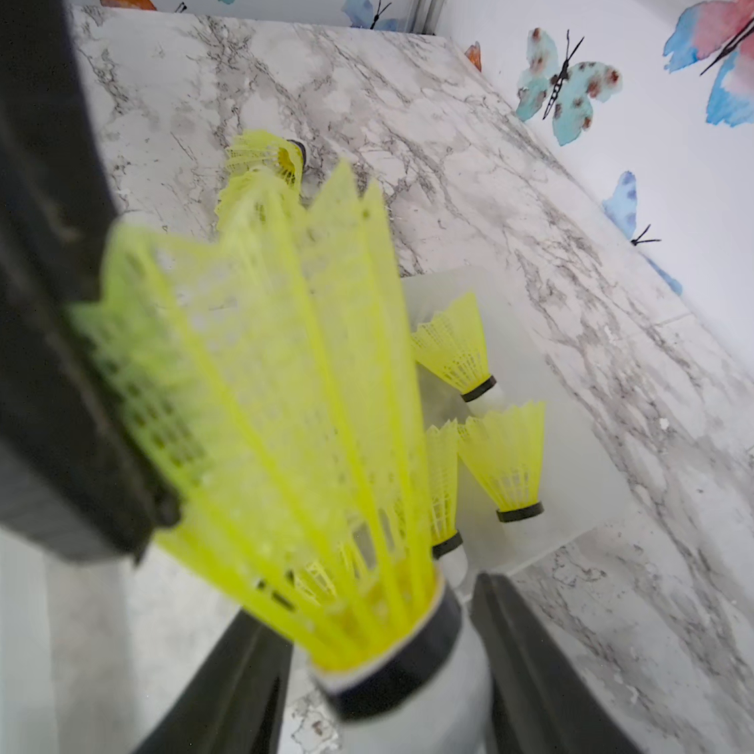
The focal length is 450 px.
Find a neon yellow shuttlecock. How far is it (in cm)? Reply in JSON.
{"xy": [499, 439], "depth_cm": 25.2}
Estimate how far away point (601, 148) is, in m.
0.506
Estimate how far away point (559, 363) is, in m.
0.366
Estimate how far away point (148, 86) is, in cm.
41.0
